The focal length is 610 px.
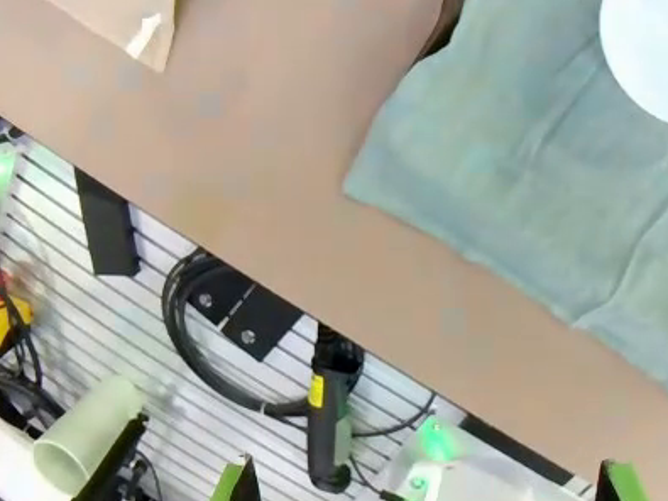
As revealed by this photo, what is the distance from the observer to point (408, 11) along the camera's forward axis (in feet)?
1.270

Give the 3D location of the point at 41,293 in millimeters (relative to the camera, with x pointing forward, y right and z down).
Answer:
(754, -390, 47)

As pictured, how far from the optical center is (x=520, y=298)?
0.442m

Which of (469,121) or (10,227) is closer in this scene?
(469,121)

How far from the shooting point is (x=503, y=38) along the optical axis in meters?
0.363

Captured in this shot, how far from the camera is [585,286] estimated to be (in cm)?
40.2

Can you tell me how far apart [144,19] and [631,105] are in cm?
35.4

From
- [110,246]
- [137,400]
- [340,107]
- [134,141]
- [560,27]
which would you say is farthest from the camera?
[137,400]

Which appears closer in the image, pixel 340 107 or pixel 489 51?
pixel 489 51

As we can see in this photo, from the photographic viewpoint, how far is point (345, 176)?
0.443 m

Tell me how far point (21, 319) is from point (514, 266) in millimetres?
625

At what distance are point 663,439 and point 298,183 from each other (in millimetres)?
370

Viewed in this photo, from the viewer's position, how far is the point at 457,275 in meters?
0.448

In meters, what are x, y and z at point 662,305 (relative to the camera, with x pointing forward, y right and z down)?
(0.393, 0.233, 0.035)

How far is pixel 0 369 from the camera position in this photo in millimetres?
763

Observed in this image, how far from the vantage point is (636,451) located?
46.4 centimetres

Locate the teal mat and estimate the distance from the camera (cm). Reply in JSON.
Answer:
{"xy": [667, 225], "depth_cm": 38.2}

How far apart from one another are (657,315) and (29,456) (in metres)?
0.856
